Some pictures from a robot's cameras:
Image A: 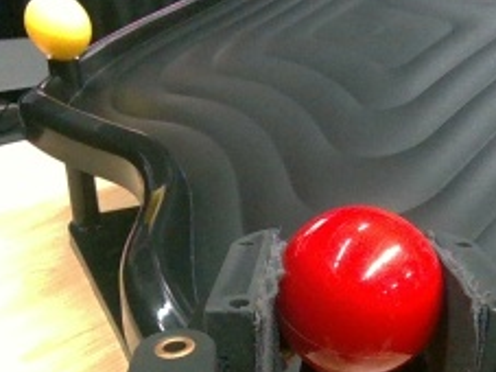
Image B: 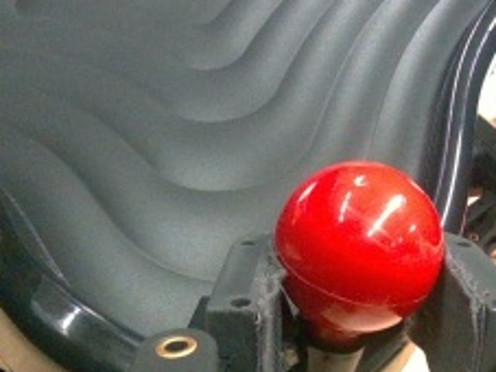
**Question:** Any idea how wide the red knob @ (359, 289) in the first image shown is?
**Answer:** 33 mm.

